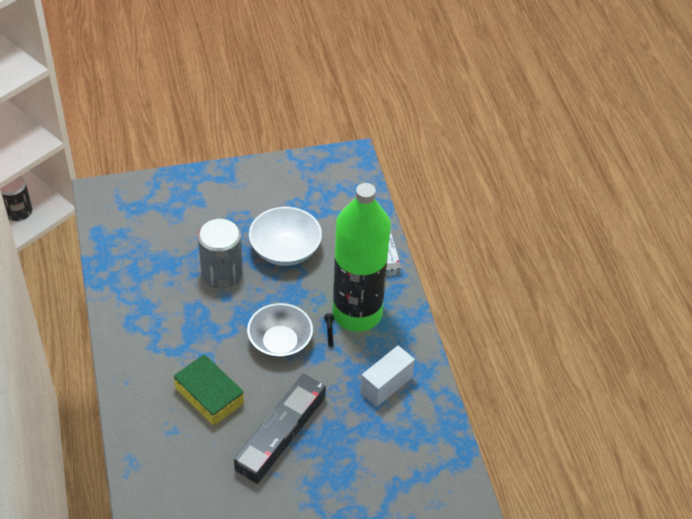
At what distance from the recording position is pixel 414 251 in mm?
3157

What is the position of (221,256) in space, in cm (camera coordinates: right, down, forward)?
(-21.4, -0.4, 204.7)

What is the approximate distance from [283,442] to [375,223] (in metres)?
0.378

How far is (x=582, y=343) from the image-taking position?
2983 millimetres

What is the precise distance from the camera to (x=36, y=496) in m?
2.065

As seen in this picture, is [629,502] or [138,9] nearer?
[629,502]

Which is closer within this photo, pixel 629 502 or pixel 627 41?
pixel 629 502

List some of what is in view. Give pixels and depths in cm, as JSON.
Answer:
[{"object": "can", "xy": [220, 253], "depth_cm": 204.0}, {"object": "bottle", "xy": [360, 262], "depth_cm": 192.3}]

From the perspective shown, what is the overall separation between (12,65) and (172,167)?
74.6 cm

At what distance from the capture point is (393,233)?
221.6cm

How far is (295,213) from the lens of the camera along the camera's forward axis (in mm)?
2190

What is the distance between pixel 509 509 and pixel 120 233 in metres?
1.103

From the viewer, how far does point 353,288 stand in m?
1.978

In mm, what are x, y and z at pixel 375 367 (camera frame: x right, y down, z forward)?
(49, 177, 1956)

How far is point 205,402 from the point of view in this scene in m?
1.920

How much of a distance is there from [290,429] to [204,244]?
14.34 inches

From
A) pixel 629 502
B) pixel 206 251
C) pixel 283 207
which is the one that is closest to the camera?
pixel 206 251

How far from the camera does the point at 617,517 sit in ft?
8.775
